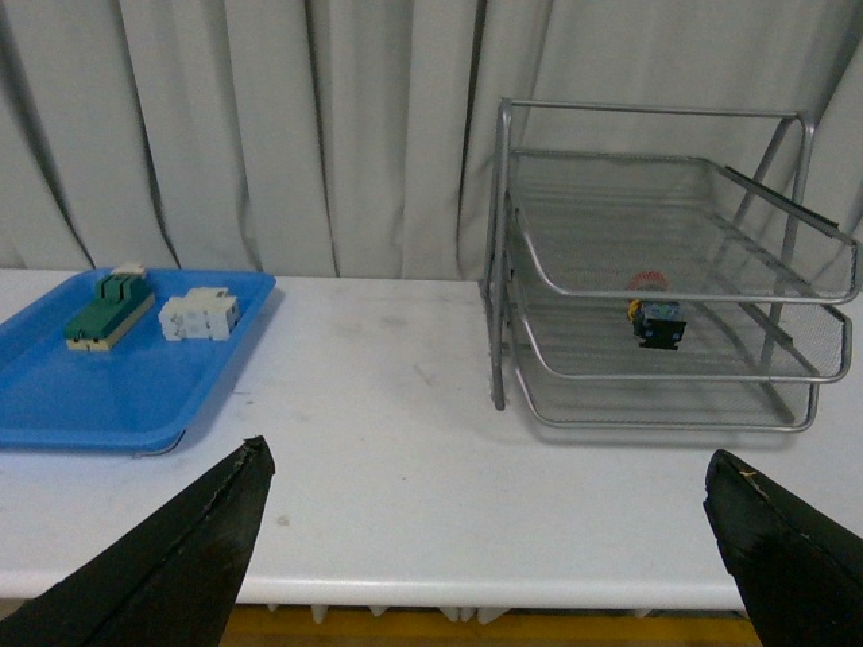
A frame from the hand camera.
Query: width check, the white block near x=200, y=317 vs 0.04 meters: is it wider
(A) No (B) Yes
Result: B
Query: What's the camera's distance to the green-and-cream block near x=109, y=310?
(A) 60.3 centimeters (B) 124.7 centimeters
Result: A
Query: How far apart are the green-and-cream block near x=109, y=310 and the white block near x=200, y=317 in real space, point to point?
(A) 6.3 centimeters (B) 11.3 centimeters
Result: B
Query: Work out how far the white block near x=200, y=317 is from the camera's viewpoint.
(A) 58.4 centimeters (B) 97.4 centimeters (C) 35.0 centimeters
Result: A
